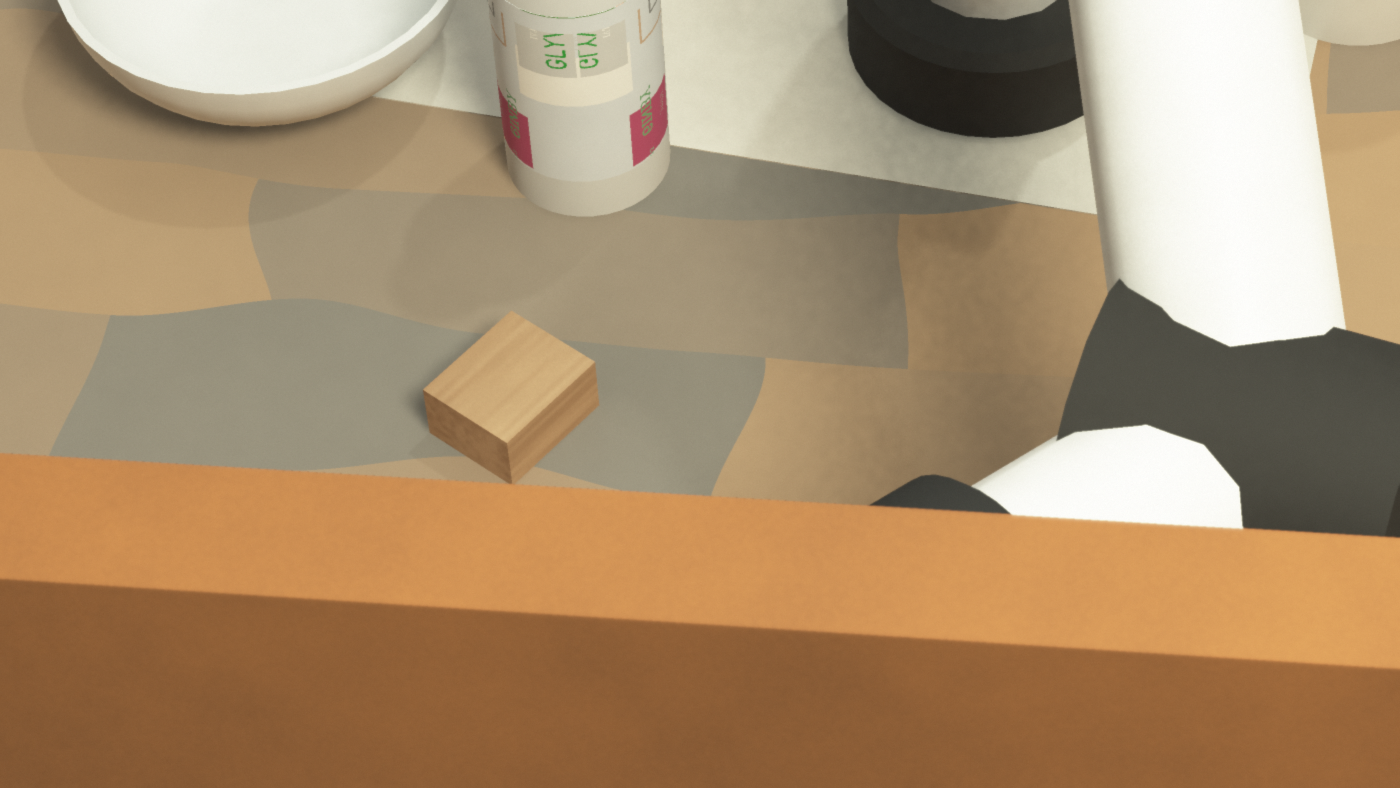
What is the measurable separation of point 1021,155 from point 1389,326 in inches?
4.83

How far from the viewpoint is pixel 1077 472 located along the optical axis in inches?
28.97

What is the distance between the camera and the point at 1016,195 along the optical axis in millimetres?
1031

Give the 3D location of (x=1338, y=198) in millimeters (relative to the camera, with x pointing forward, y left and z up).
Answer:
(1026, -188, 57)

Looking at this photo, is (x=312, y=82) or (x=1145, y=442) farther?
(x=312, y=82)

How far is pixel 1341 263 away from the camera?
1009mm

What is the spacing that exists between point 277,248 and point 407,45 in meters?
0.07

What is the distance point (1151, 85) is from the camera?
30.04 inches

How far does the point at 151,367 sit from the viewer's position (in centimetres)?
100.2

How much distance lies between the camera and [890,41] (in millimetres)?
1031

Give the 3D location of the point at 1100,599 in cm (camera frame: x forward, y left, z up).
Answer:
(42.9, -4.9, -2.5)

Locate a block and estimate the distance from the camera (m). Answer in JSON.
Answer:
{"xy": [511, 397], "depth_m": 0.964}

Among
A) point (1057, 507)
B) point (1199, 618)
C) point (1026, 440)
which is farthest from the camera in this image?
point (1026, 440)

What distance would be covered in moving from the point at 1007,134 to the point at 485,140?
0.515ft

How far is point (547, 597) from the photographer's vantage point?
43.2 cm

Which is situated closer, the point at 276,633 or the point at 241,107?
the point at 276,633

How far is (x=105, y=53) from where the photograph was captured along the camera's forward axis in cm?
102.7
